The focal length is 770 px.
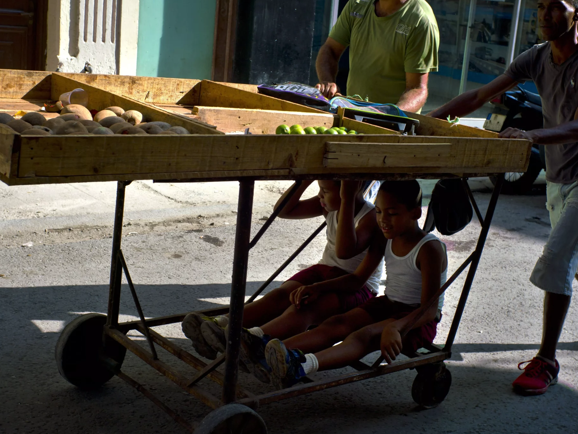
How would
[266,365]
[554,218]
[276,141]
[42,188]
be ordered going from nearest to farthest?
[276,141], [266,365], [554,218], [42,188]

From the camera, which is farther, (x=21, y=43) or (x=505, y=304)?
(x=21, y=43)

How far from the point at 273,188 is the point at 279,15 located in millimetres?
1948

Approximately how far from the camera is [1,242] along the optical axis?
515 cm

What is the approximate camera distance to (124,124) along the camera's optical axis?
253 centimetres

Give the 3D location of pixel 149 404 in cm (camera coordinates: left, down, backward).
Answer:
(60, 80, -332)

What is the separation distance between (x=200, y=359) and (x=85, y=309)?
1264 mm

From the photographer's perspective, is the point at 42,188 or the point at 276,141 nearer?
the point at 276,141

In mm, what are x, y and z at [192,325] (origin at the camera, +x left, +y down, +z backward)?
(390, 438, -3132)

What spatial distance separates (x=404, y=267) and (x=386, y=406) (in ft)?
2.14

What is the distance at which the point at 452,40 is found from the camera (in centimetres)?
1014

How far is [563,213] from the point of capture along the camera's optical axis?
3865mm

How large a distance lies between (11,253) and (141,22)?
3.45 metres

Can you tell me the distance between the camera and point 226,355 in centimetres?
280

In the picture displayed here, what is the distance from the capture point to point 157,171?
2246 millimetres

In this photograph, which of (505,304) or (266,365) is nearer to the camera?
(266,365)

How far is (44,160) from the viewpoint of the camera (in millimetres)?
2036

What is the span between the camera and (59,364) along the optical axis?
3.25 meters

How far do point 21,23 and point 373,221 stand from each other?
5108mm

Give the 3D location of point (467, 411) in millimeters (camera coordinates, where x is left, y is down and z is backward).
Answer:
(-804, 873, -3553)

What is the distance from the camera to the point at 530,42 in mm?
10802

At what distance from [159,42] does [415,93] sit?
4159mm

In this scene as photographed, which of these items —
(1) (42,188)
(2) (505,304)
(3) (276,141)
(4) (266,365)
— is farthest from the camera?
(1) (42,188)
